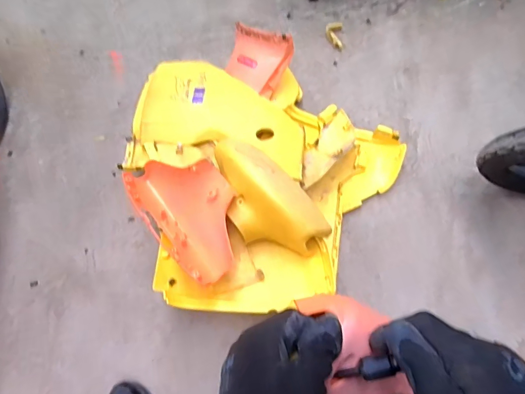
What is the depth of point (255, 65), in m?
1.018
